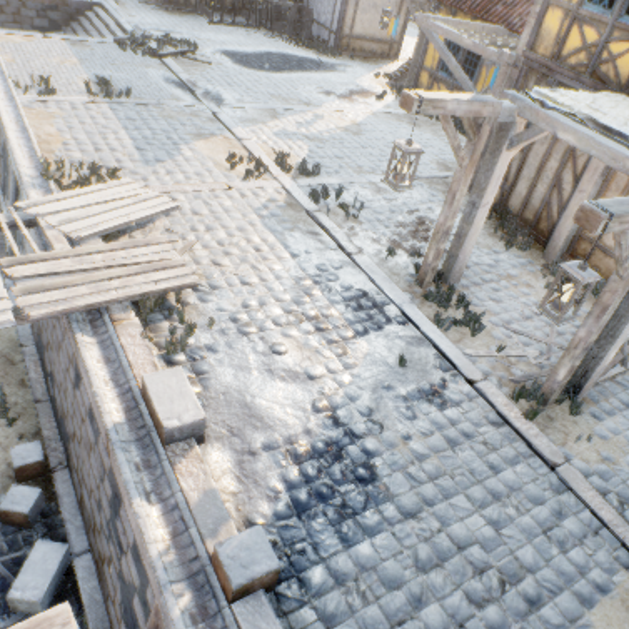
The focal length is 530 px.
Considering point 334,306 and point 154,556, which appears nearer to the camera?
point 154,556

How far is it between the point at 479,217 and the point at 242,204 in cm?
413

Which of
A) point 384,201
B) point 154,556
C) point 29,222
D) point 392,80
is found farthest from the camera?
point 392,80

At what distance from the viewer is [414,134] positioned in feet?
48.0

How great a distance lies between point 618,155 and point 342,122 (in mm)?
9283

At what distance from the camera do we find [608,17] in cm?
867

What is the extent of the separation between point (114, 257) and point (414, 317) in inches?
166

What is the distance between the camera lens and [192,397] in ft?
17.8

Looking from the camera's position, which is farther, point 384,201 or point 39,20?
point 39,20

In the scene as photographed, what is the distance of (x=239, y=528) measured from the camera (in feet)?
15.9

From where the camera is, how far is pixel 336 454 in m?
5.67

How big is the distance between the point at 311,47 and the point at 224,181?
485 inches

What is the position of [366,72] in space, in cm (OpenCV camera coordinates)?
(193, -859, 1896)

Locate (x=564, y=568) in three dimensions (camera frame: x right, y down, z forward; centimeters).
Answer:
(247, 249, 503)

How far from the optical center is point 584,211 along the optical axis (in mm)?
4471

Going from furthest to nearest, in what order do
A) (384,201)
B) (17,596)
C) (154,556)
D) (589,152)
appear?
(384,201)
(17,596)
(589,152)
(154,556)

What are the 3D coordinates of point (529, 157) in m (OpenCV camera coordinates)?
(4.40, -3.18, 10.52)

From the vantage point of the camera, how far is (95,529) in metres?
7.07

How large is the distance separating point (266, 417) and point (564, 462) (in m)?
3.51

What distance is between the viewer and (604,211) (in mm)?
4389

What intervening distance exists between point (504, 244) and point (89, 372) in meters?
7.81

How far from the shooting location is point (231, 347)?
6678 mm

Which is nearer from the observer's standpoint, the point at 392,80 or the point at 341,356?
the point at 341,356
